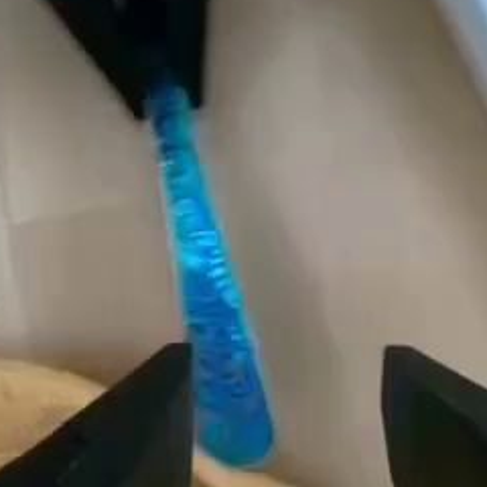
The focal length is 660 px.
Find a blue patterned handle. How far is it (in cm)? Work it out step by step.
Location: (234, 414)
Opposite edges: (166, 83), (242, 465)
Size in pixels = sqrt((242 - 166)^2 + (465 - 83)^2) = 389 px
Actual size: about 10.1 cm
Depth = focal length * actual size / size in pixels = 660 * 10.1 / 389 = 17.1 cm
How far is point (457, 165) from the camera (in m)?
0.183
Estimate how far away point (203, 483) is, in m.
0.170
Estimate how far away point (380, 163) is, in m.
0.184
